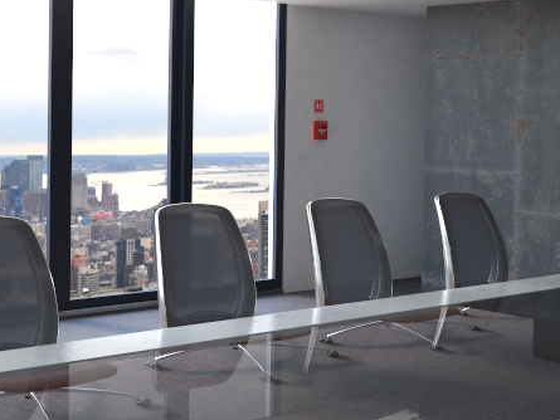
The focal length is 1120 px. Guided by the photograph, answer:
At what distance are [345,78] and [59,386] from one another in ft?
24.2

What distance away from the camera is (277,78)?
980 centimetres

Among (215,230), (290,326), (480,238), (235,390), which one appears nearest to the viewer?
(235,390)

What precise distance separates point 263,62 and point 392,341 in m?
5.84

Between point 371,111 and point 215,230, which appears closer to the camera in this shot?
point 215,230

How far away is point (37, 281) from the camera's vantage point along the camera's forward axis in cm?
416

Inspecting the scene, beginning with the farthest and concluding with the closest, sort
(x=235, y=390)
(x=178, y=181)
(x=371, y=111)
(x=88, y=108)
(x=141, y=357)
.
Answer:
(x=371, y=111)
(x=178, y=181)
(x=88, y=108)
(x=141, y=357)
(x=235, y=390)

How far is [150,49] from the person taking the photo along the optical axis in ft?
29.2

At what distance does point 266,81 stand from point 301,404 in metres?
6.73

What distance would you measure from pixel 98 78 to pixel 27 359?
5.19 metres

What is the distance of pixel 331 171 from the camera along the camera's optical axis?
10.3 meters

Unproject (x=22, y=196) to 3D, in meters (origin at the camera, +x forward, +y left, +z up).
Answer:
(8.18, 1.91, 0.10)

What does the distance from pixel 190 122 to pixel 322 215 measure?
4.03 meters

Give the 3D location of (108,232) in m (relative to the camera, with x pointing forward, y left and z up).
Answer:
(8.75, 1.35, -0.17)

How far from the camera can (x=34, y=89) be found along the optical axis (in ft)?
26.9

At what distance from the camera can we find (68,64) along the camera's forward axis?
8.36m

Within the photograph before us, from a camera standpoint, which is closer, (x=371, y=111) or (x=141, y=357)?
(x=141, y=357)

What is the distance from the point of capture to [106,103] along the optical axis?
28.4 ft

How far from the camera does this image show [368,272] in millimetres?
5398

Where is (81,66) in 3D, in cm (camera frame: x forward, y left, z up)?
(846, 153, 111)

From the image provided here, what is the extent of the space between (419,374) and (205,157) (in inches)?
231

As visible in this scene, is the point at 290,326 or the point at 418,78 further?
the point at 418,78

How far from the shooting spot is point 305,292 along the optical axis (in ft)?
33.0
